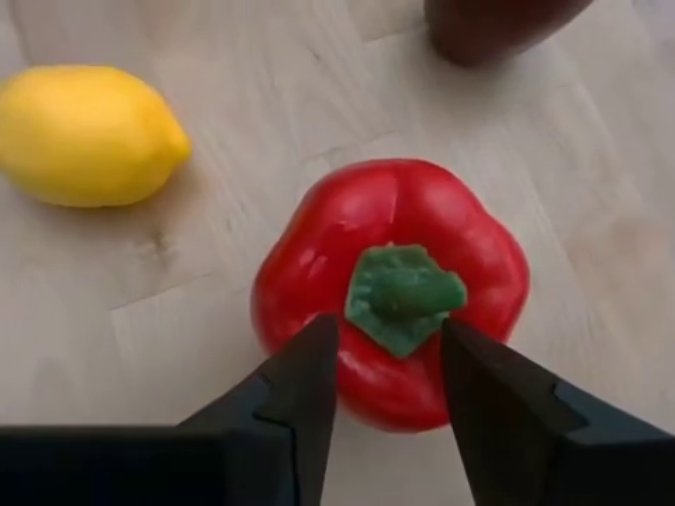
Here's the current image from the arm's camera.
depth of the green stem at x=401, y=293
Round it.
Maybe 11 centimetres.
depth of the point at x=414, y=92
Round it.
Maybe 21 centimetres.
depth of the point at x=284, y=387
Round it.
Maybe 7 centimetres.
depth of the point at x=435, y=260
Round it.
Maybe 11 centimetres.
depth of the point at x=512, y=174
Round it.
Maybe 20 centimetres.
